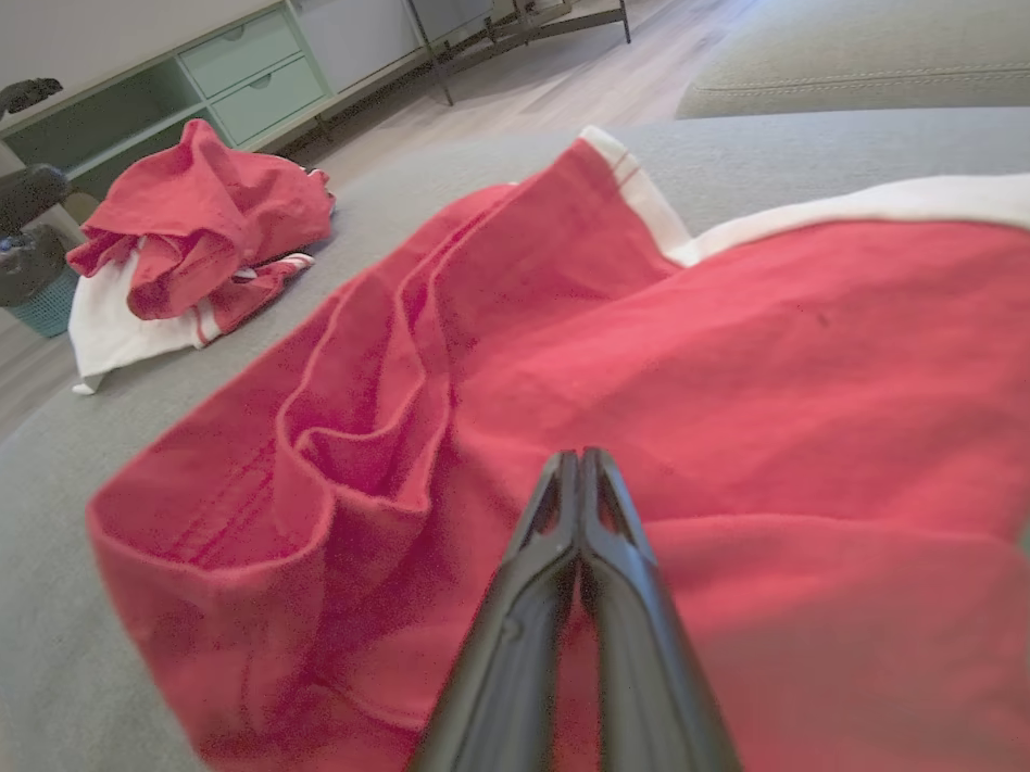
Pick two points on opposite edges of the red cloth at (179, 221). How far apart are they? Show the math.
True size ≈ 14.3 cm
Edges: (80, 274), (290, 162)
Apparent size = √((290 - 80)² + (274 - 162)²) = 238 px
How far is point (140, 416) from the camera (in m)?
0.277
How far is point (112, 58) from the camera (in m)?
1.679
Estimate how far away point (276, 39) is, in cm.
180.8
